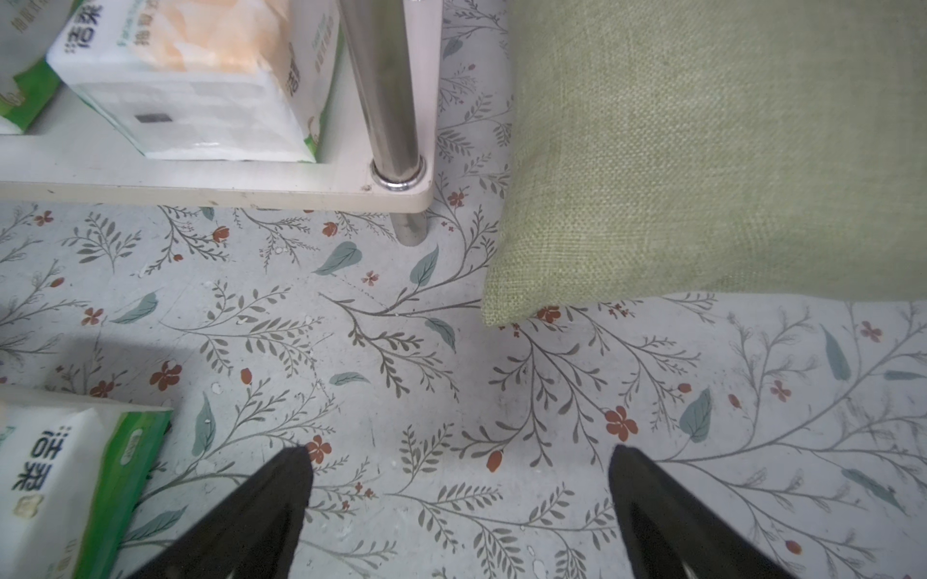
From the wrist cam's viewpoint, getting the tool on the pale green fabric pillow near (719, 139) means going up.
To reach the pale green fabric pillow, the hand has to go right.
Seen from the wrist camera, the white tissue pack near (207, 77) sits off the gripper axis vertically, at four inches up.
The arm's lateral step to align the jaws with the white tissue pack near (207, 77) is four inches to the left.
Along the tool axis, the white tissue pack near (207, 77) sits beyond the tool tip by four inches.
The gripper's remaining advance to be level with the pale green fabric pillow is three inches.
